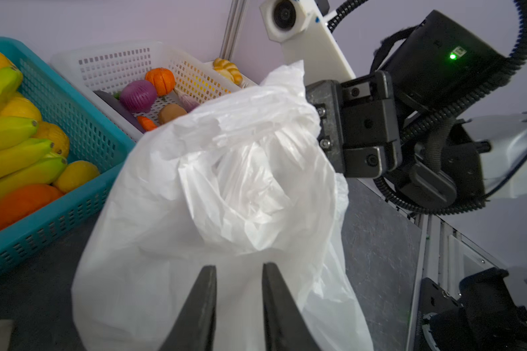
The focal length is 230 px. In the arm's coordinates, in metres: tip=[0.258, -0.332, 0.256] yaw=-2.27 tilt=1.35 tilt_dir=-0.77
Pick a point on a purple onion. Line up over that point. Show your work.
Purple onion: pixel (138, 94)
Spot straight below the gripper: below the image
Gap right in the image ≈ -0.150 m
Gap up in the image ≈ 0.378 m
Image right, in the arm's axes = (cos(yaw), sin(yaw)) = (cos(-2.27), sin(-2.27)) = (-0.644, -0.765)
Image up, in the arm's axes = (-sin(yaw), cos(yaw)) = (0.765, -0.644)
Move = gap right × image right + gap up × image up = -0.150 × (-0.644, -0.765) + 0.378 × (0.765, -0.644) = (0.386, -0.129) m
Target = tip + move = (0.258, -0.332) + (0.386, -0.129) = (0.644, -0.461) m
Length of the move = √(0.386² + (-0.129)²) = 0.407 m
Lined up to begin with (within 0.02 m)? 0.407 ≥ 0.02, so no
